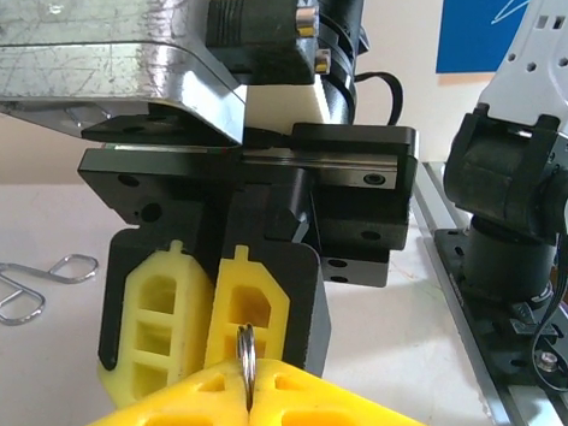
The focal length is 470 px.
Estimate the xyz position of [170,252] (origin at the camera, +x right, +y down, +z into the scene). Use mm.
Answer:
(-31, 11, 126)

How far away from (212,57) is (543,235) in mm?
318

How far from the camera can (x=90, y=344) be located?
35.9cm

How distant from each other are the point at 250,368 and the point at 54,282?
0.411 m

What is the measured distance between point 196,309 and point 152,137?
0.048 m

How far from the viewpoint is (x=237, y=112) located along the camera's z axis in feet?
0.322

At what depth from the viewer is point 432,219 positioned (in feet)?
1.760

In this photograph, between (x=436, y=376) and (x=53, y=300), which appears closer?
(x=436, y=376)

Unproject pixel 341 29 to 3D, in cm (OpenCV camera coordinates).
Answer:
(2.1, -6.7, 17.4)

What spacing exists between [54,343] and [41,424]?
7.9 centimetres

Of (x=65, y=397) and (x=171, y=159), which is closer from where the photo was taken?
(x=171, y=159)

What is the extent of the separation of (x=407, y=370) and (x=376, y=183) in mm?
242

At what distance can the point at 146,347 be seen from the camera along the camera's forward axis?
0.126 metres

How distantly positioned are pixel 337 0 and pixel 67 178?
0.668 metres

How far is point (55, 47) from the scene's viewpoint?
7.3 centimetres

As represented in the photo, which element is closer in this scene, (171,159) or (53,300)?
(171,159)

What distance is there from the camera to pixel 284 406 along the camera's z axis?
0.240ft

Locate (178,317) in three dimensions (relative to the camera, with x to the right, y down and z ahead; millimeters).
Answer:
(-28, 27, 123)

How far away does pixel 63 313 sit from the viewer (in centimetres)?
39.4

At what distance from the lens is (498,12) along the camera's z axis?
0.598 meters

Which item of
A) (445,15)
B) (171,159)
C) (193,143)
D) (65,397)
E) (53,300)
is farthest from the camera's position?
(445,15)

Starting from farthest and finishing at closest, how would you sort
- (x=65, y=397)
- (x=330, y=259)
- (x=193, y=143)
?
1. (x=65, y=397)
2. (x=330, y=259)
3. (x=193, y=143)

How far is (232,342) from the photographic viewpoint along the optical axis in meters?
0.119
